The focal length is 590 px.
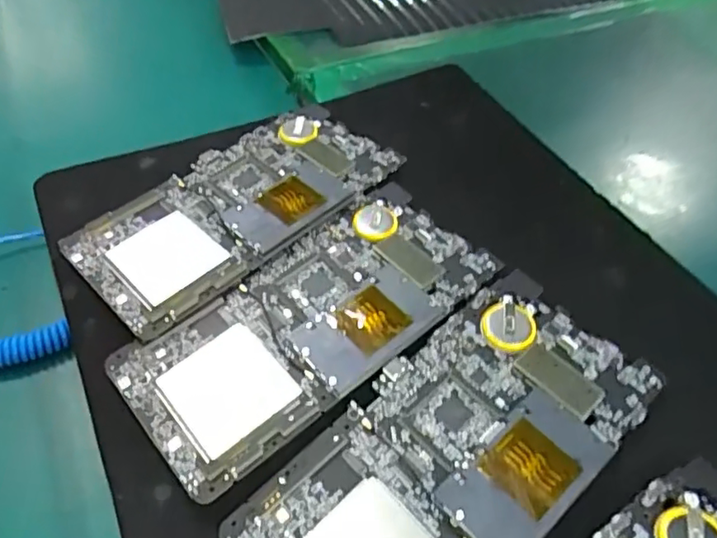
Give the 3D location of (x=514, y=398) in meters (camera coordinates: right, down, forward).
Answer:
(0.056, 0.047, 0.222)

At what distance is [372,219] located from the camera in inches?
10.68

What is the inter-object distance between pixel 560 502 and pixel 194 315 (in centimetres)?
14.8

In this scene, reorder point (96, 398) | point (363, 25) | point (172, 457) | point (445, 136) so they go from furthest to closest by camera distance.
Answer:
point (363, 25) → point (445, 136) → point (96, 398) → point (172, 457)

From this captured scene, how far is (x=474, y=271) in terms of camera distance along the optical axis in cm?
25.8

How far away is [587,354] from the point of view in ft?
0.76

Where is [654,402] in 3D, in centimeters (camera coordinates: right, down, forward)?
(10.5, 4.8, 22.4)

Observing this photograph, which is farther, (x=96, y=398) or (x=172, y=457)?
(x=96, y=398)

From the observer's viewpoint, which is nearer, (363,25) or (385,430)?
(385,430)

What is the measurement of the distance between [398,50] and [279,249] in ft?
0.63

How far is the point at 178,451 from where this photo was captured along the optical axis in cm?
20.6

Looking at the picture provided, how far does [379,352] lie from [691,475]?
10.9 cm

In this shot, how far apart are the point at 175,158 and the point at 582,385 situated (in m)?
0.21

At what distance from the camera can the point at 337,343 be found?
23.1 cm

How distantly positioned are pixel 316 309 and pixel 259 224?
49 mm

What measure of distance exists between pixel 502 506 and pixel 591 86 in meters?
0.40

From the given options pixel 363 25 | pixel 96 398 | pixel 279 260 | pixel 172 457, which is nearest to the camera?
pixel 172 457

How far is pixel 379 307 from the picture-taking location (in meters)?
0.24

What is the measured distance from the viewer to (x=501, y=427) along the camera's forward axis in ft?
0.71

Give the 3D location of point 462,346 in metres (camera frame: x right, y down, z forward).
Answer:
(0.040, 0.030, 0.234)

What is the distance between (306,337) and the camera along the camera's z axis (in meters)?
0.23

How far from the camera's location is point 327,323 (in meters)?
0.24

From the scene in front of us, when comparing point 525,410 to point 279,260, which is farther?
point 279,260
